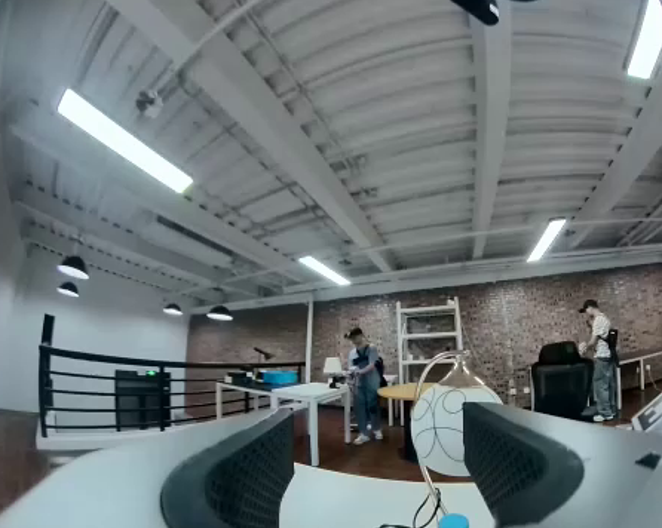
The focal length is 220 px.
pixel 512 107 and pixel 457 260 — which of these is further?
pixel 457 260

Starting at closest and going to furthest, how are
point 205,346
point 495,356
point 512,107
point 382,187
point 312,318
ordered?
point 512,107 < point 382,187 < point 495,356 < point 312,318 < point 205,346

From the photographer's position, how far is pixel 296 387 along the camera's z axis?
253.6 cm

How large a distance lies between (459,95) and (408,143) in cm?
61.7

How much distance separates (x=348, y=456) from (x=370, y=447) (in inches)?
13.52

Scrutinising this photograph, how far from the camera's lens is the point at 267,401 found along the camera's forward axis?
13.238 feet

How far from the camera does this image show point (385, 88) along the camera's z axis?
1455 millimetres

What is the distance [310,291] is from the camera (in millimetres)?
5202

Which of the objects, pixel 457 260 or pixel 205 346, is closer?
pixel 457 260

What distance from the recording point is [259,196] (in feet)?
8.909

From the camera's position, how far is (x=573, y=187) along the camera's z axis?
1769 mm

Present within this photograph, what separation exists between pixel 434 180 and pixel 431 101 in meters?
0.953

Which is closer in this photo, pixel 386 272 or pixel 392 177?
pixel 392 177

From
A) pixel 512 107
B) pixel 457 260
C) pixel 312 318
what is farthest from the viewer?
pixel 312 318

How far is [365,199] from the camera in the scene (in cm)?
272.3

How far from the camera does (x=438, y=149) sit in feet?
6.185

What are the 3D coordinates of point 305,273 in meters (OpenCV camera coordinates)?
(-0.531, 0.191, 4.586)

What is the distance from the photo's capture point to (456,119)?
1563 mm

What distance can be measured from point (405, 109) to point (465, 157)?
830 millimetres

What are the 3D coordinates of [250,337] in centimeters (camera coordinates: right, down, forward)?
(-217.1, 187.1, 565.0)

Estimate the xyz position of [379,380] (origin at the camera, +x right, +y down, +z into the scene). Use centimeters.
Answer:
(59.4, 153.0, 261.9)

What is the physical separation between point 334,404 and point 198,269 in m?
3.893

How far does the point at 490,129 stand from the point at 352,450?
11.365ft
